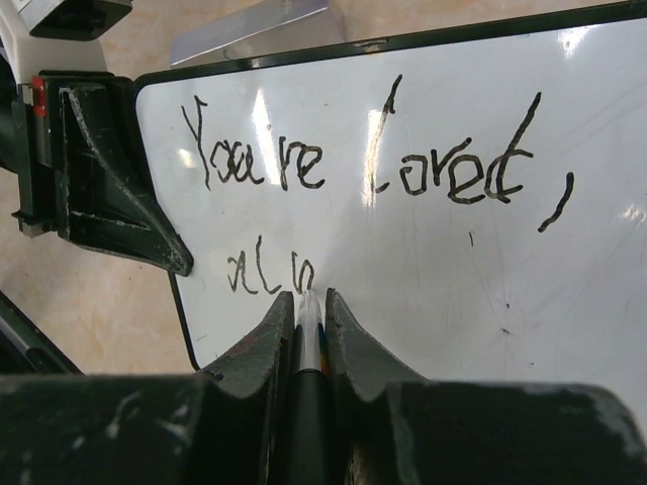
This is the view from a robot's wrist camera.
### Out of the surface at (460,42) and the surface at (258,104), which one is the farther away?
The surface at (258,104).

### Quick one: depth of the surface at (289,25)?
Approx. 34.0 centimeters.

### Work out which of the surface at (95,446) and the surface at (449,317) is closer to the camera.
The surface at (95,446).

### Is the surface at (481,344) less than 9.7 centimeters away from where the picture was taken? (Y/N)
N.

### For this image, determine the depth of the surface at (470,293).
Approx. 18.2 centimeters.

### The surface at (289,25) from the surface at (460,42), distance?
Approx. 23.7 centimeters.

